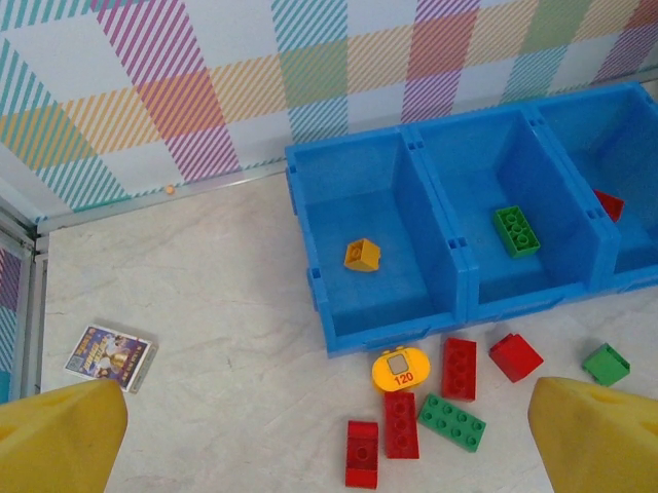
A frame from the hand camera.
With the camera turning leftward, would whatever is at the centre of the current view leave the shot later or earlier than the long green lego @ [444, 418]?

later

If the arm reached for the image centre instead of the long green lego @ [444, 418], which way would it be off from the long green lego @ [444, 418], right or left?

left

